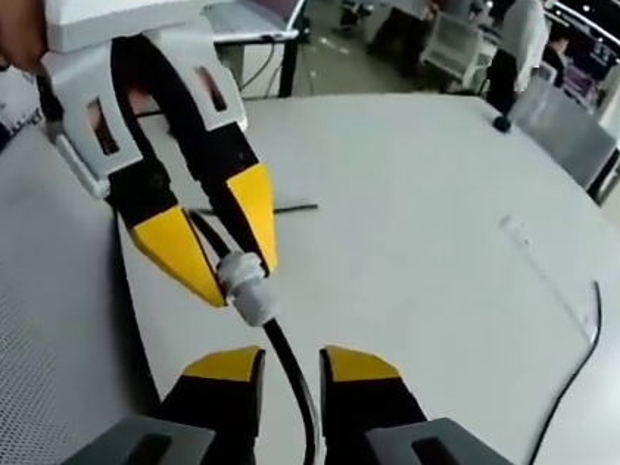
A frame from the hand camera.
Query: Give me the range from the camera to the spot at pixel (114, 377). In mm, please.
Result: Approximately 227 mm
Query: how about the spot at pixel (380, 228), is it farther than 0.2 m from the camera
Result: Yes
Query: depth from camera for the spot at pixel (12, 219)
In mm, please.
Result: Approximately 272 mm
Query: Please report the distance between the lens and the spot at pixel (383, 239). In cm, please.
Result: Approximately 41.3 cm
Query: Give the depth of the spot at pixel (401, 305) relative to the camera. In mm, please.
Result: Approximately 350 mm
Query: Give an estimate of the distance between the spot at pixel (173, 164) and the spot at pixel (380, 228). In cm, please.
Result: Approximately 31.2 cm
